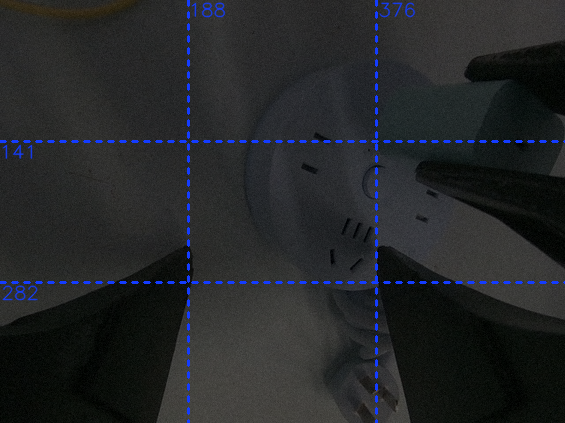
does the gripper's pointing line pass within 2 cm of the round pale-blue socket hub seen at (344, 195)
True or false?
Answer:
False.
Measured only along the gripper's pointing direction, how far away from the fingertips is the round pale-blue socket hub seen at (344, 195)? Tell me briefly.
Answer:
1.7 cm forward.
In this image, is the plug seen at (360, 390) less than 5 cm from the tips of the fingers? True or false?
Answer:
False.
